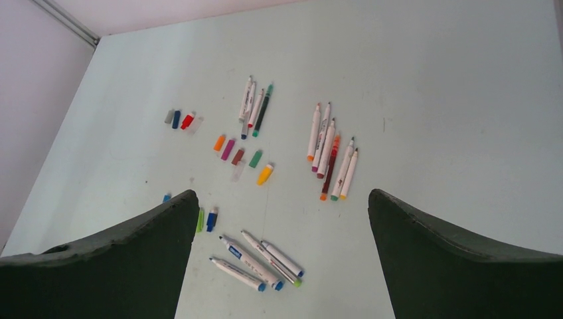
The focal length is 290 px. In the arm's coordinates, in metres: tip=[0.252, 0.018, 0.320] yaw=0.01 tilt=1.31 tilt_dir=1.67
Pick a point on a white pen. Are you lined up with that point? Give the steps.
White pen: pixel (253, 282)
Where the gripper would land if lowered vertically: (357, 251)
Offset right in the image: about -0.161 m
Offset up in the image: about -0.040 m
Image right, in the arm's axes = (cos(yaw), sin(yaw)) = (cos(0.01), sin(0.01)) = (1.000, 0.010)
Image up, in the arm's axes = (-sin(yaw), cos(yaw)) = (-0.010, 1.000)
Move = offset right * image right + offset up * image up = -0.161 * (1.000, 0.010) + (-0.040) * (-0.010, 1.000) = (-0.161, -0.042) m
Goal = tip + move = (0.252, 0.018) + (-0.161, -0.042) = (0.091, -0.024) m
Length of the move = sqrt((-0.161)^2 + (-0.042)^2) = 0.166 m
Lined up (within 0.02 m)? 0.166 >= 0.02, so no
